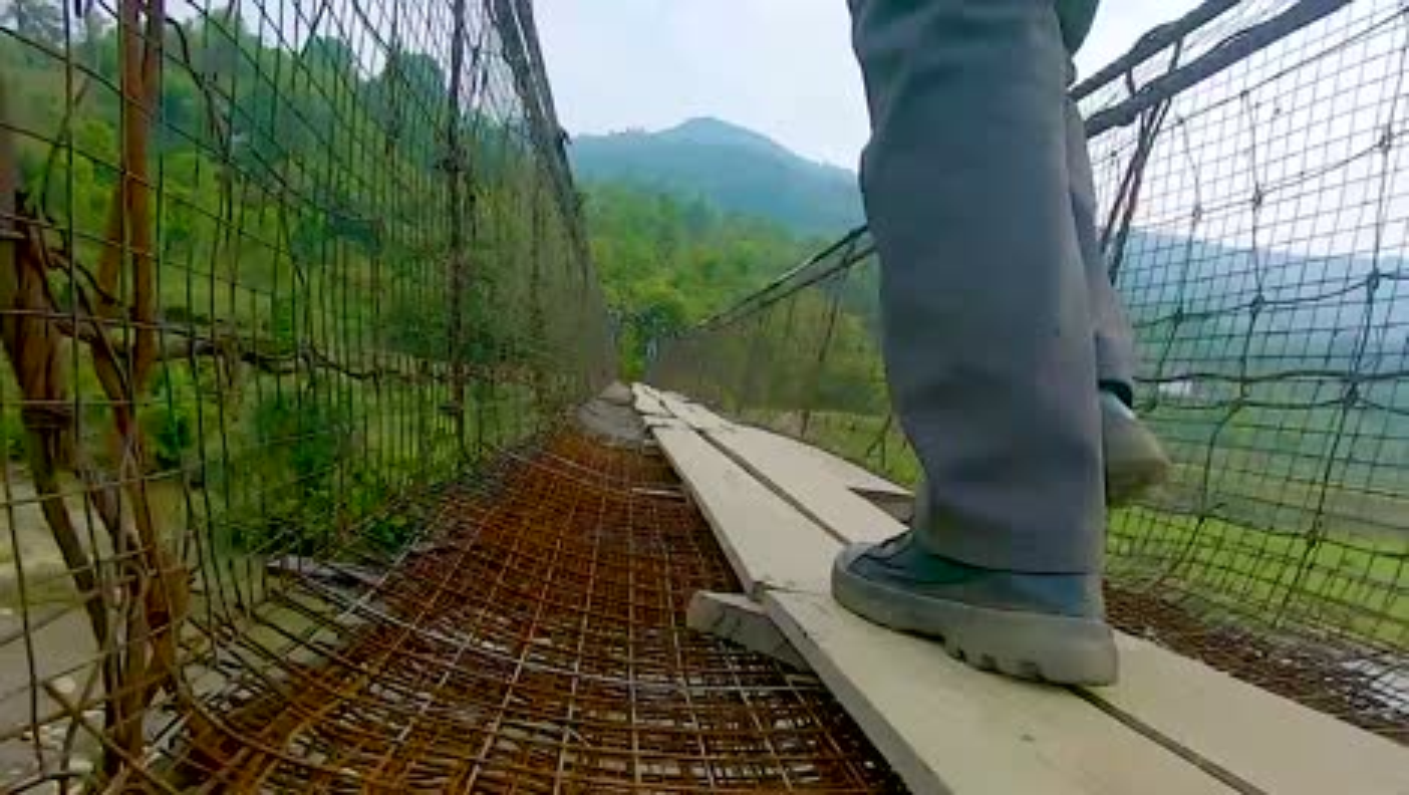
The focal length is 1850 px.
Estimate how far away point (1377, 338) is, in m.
2.408
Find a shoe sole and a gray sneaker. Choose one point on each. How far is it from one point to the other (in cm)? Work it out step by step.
Shoe sole: pixel (989, 630), depth ~ 168.7 cm
Gray sneaker: pixel (982, 612), depth ~ 170.4 cm
Gap across the image ~ 1.5 cm
Depth gap = 170.4 - 168.7 = 1.7 cm
Distance = sqrt(gap across the image**2 + depth gap**2) = sqrt(1.5**2 + 1.7**2) = 2.3 cm
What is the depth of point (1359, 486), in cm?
240.4
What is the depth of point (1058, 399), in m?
1.723
